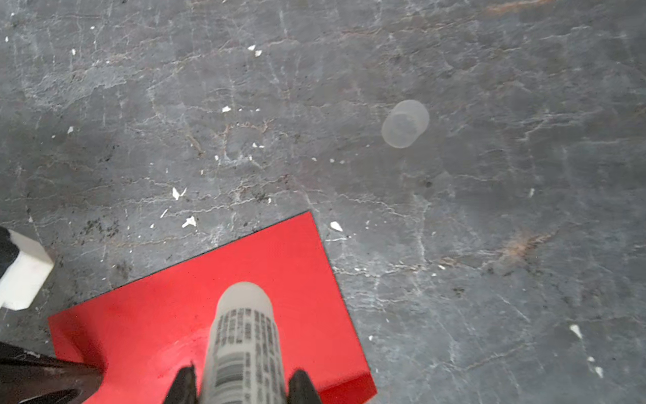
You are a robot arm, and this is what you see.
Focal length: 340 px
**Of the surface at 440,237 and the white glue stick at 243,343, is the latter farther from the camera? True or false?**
False.

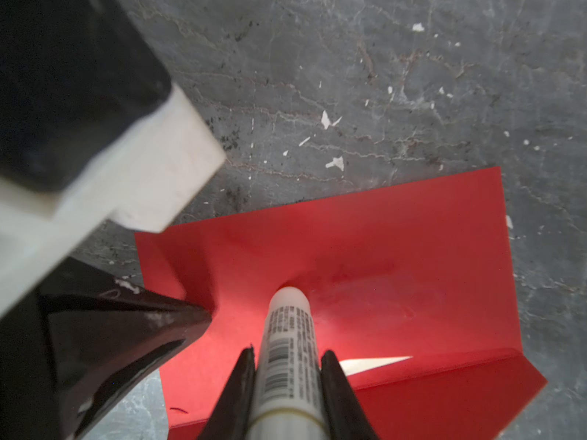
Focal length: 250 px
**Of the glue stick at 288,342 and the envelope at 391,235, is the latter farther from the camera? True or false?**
True.

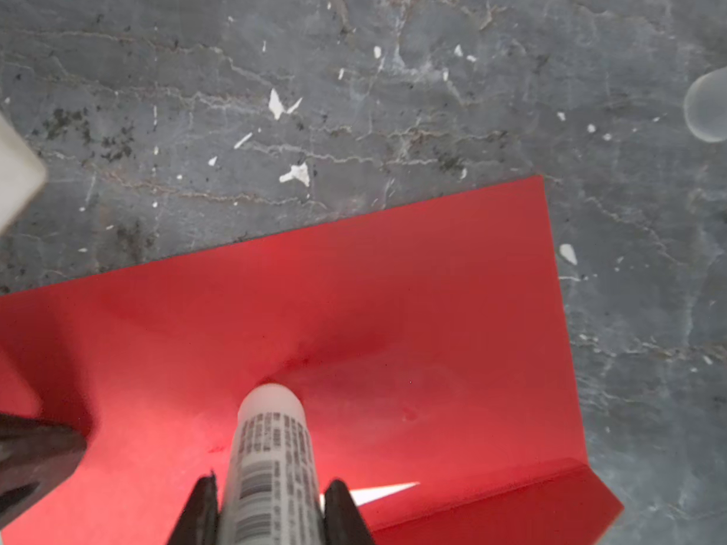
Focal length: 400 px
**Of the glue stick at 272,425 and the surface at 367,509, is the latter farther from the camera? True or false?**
True.

